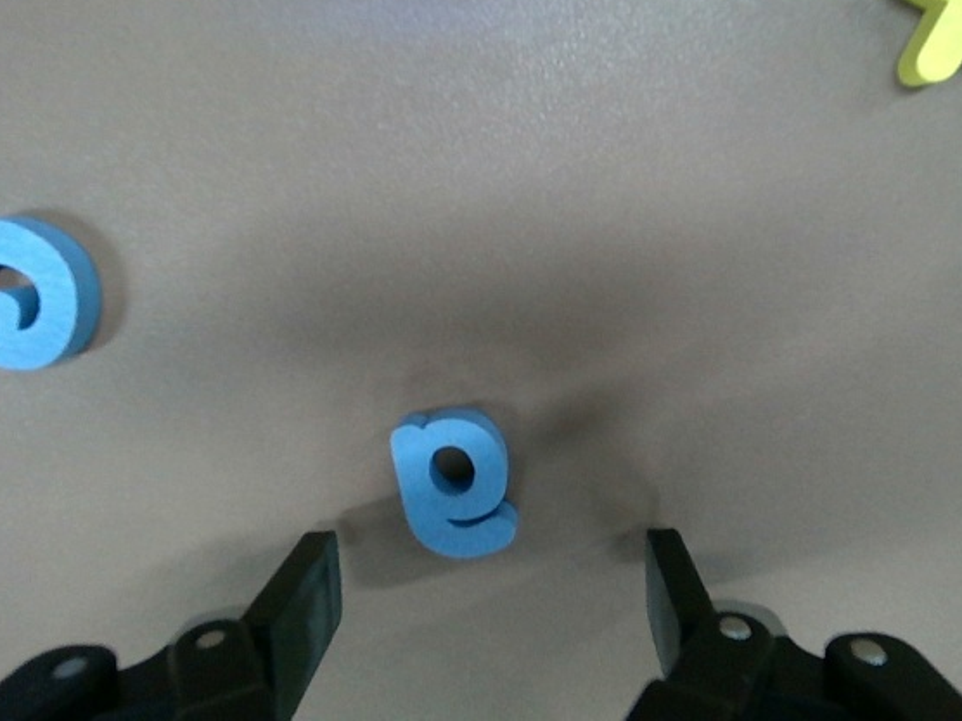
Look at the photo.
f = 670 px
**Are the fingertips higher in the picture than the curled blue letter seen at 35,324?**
No.

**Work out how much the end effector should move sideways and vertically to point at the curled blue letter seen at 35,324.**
Left 91 mm, up 60 mm.

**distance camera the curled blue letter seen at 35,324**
Approximately 135 mm.

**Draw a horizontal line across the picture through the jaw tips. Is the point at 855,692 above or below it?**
Below.

